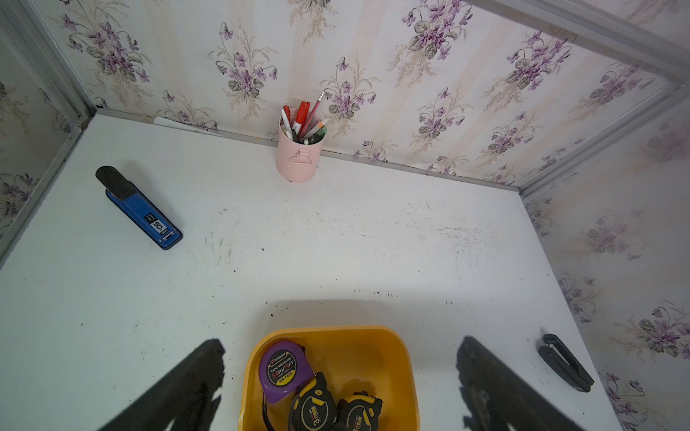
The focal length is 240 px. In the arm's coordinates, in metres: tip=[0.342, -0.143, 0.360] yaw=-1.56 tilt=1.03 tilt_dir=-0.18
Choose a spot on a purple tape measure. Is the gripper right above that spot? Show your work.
Purple tape measure: at (283, 367)
Where the gripper would land: (277, 362)
Offset right in the image ≈ 0.009 m
Offset up in the image ≈ -0.006 m
Image right, in the arm's axes = (cos(yaw), sin(yaw)) = (cos(-1.56), sin(-1.56)) = (0.011, -1.000)
Image up, in the arm's axes = (-sin(yaw), cos(yaw)) = (1.000, 0.011)
Move = offset right · image right + offset up · image up = 0.009 · (0.011, -1.000) + (-0.006) · (1.000, 0.011) = (-0.006, -0.009) m
Target = tip + move = (0.342, -0.143) + (-0.006, -0.009) = (0.336, -0.152) m
Length of the move = √((-0.006)² + (-0.009)²) = 0.011 m
Lined up (within 0.02 m)? 0.011 < 0.02, so yes
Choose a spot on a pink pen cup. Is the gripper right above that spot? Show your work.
Pink pen cup: at (299, 156)
Where the gripper would land: (277, 362)
Offset right in the image ≈ -0.004 m
Offset up in the image ≈ 0.324 m
Image right, in the arm's axes = (cos(yaw), sin(yaw)) = (cos(-1.56), sin(-1.56)) = (0.011, -1.000)
Image up, in the arm's axes = (-sin(yaw), cos(yaw)) = (1.000, 0.011)
Move = offset right · image right + offset up · image up = -0.004 · (0.011, -1.000) + 0.324 · (1.000, 0.011) = (0.324, 0.008) m
Target = tip + move = (0.342, -0.143) + (0.324, 0.008) = (0.666, -0.135) m
Length of the move = √(0.324² + 0.008²) = 0.324 m
Lined up (within 0.02 m)? 0.324 ≥ 0.02, so no
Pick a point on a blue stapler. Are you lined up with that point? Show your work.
Blue stapler: at (139, 209)
Where the gripper would land: (277, 362)
Offset right in the image ≈ -0.242 m
Offset up in the image ≈ 0.200 m
Image right, in the arm's axes = (cos(yaw), sin(yaw)) = (cos(-1.56), sin(-1.56)) = (0.011, -1.000)
Image up, in the arm's axes = (-sin(yaw), cos(yaw)) = (1.000, 0.011)
Move = offset right · image right + offset up · image up = -0.242 · (0.011, -1.000) + 0.200 · (1.000, 0.011) = (0.197, 0.244) m
Target = tip + move = (0.342, -0.143) + (0.197, 0.244) = (0.539, 0.101) m
Length of the move = √(0.197² + 0.244²) = 0.314 m
Lined up (within 0.02 m)? 0.314 ≥ 0.02, so no
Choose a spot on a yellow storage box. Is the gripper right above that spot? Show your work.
Yellow storage box: at (406, 373)
Where the gripper would land: (277, 362)
Offset right in the image ≈ 0.195 m
Offset up in the image ≈ -0.015 m
Image right, in the arm's axes = (cos(yaw), sin(yaw)) = (cos(-1.56), sin(-1.56)) = (0.011, -1.000)
Image up, in the arm's axes = (-sin(yaw), cos(yaw)) = (1.000, 0.011)
Move = offset right · image right + offset up · image up = 0.195 · (0.011, -1.000) + (-0.015) · (1.000, 0.011) = (-0.013, -0.195) m
Target = tip + move = (0.342, -0.143) + (-0.013, -0.195) = (0.329, -0.338) m
Length of the move = √((-0.013)² + (-0.195)²) = 0.195 m
Lined up (within 0.02 m)? 0.195 ≥ 0.02, so no
